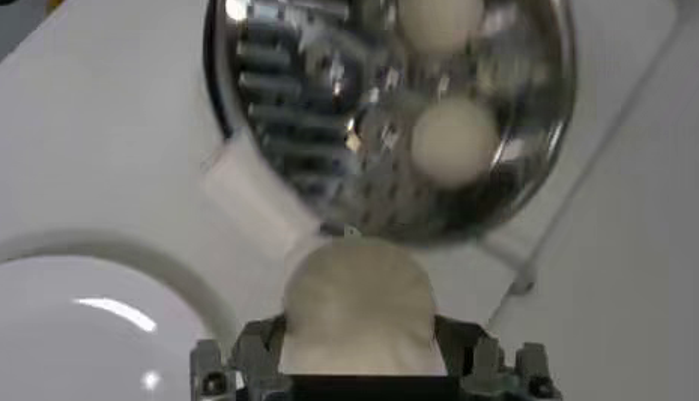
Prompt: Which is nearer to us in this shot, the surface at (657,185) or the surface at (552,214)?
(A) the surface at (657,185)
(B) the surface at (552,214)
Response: (A)

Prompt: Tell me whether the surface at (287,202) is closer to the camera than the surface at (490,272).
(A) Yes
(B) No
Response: (A)

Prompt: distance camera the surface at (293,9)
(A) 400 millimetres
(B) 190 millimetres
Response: (A)

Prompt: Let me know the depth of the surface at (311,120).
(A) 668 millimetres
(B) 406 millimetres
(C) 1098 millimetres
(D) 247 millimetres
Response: (B)

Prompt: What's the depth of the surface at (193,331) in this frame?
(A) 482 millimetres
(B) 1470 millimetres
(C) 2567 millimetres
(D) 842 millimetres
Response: (A)

